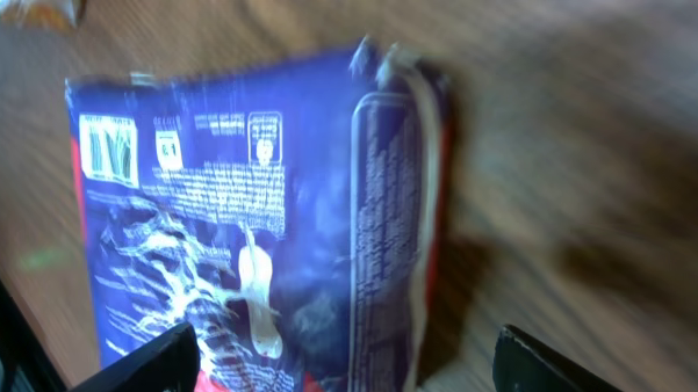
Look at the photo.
Could you tell me the side and height adjustment to line the gripper up with the blue packet @ (x=258, y=173)?
Left by 20 mm and up by 41 mm
Could you tell me the side and height adjustment to line the gripper up with the barcode @ (x=108, y=140)?
Left by 73 mm and up by 42 mm
